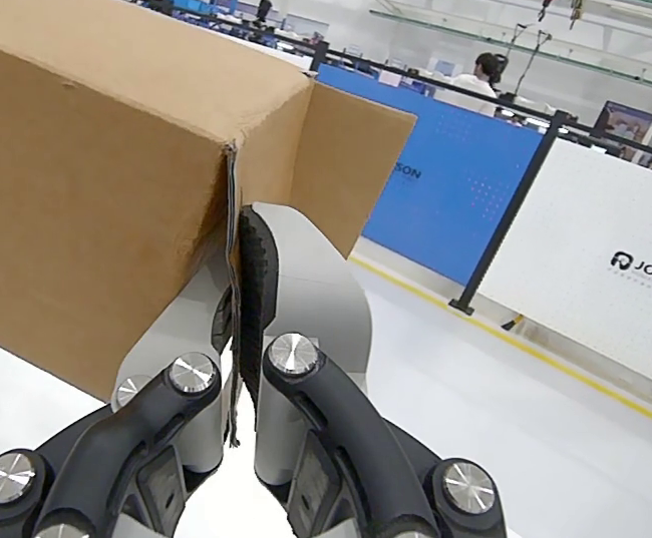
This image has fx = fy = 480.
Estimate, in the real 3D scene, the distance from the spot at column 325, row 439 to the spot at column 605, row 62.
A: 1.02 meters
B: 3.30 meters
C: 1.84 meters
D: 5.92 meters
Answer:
D
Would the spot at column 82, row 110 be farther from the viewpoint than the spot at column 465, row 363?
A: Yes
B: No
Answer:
B
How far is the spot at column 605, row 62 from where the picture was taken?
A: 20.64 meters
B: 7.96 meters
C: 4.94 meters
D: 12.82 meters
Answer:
C
